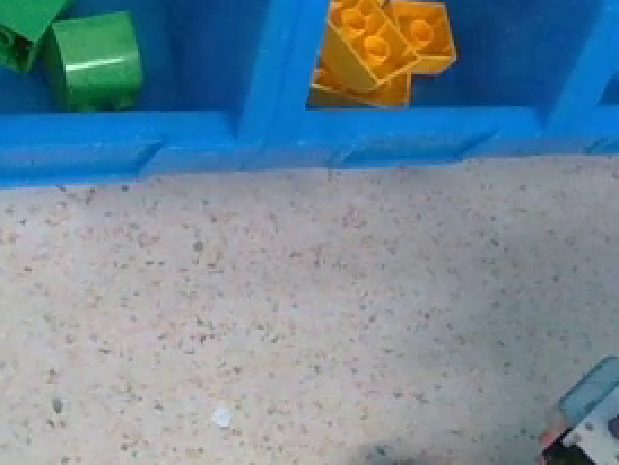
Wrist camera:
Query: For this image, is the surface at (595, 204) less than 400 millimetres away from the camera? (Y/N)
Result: N
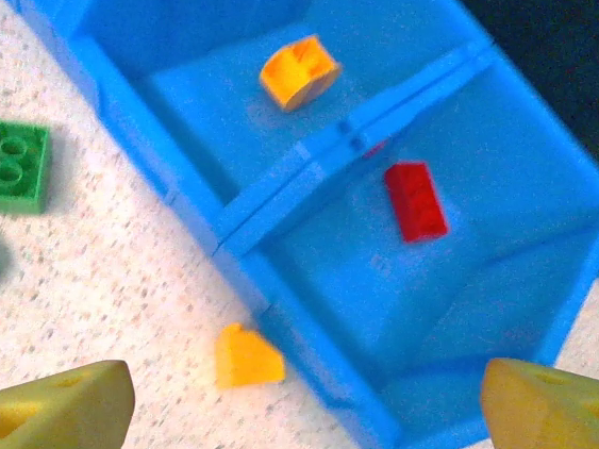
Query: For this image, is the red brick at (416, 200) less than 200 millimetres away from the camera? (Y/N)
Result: N
